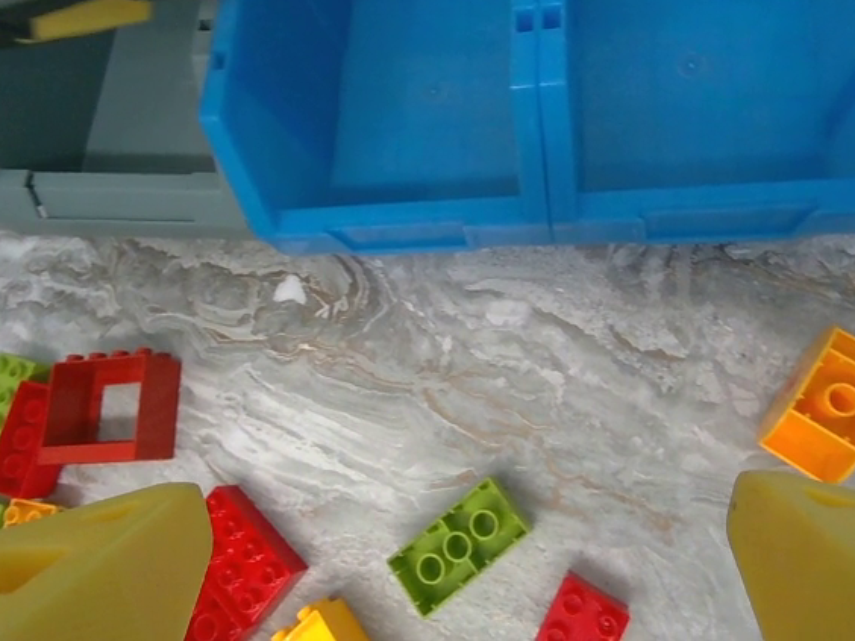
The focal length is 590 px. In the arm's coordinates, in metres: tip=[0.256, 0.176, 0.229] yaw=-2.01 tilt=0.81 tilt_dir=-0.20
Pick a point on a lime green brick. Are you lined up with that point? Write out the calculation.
Lime green brick: at (484, 526)
Where the gripper would land if lowered vertically: (576, 493)
Offset right in the picture ≈ -0.042 m
Offset up in the picture ≈ -0.014 m
Picture right, in the arm's axes = (cos(yaw), sin(yaw)) = (cos(-2.01), sin(-2.01)) = (-0.425, -0.905)
Picture up, in the arm's axes = (-sin(yaw), cos(yaw)) = (0.905, -0.425)
Move = offset right × picture right + offset up × picture up = -0.042 × (-0.425, -0.905) + (-0.014) × (0.905, -0.425) = (0.005, 0.044) m
Target = tip + move = (0.256, 0.176) + (0.005, 0.044) = (0.261, 0.220) m
Length of the move = √(0.005² + 0.044²) = 0.044 m
Lined up (within 0.02 m)? 0.044 ≥ 0.02, so no
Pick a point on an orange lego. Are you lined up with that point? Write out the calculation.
Orange lego: at (825, 420)
Where the gripper would land if lowered vertically: (576, 493)
Offset right in the picture ≈ 0.106 m
Offset up in the picture ≈ 0.026 m
Picture right, in the arm's axes = (cos(yaw), sin(yaw)) = (cos(-2.01), sin(-2.01)) = (-0.425, -0.905)
Picture up, in the arm's axes = (-sin(yaw), cos(yaw)) = (0.905, -0.425)
Move = offset right × picture right + offset up × picture up = 0.106 × (-0.425, -0.905) + 0.026 × (0.905, -0.425) = (-0.022, -0.107) m
Target = tip + move = (0.256, 0.176) + (-0.022, -0.107) = (0.234, 0.069) m
Length of the move = √((-0.022)² + (-0.107)²) = 0.109 m
Lined up (within 0.02 m)? 0.109 ≥ 0.02, so no
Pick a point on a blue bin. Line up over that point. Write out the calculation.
Blue bin: at (475, 82)
Where the gripper would land if lowered vertically: (576, 493)
Offset right in the picture ≈ -0.040 m
Offset up in the picture ≈ 0.240 m
Picture right, in the arm's axes = (cos(yaw), sin(yaw)) = (cos(-2.01), sin(-2.01)) = (-0.425, -0.905)
Picture up, in the arm's axes = (-sin(yaw), cos(yaw)) = (0.905, -0.425)
Move = offset right × picture right + offset up × picture up = -0.040 × (-0.425, -0.905) + 0.240 × (0.905, -0.425) = (0.234, -0.066) m
Target = tip + move = (0.256, 0.176) + (0.234, -0.066) = (0.490, 0.110) m
Length of the move = √(0.234² + (-0.066)²) = 0.243 m
Lined up before the move (within 0.02 m)? 0.243 ≥ 0.02, so no
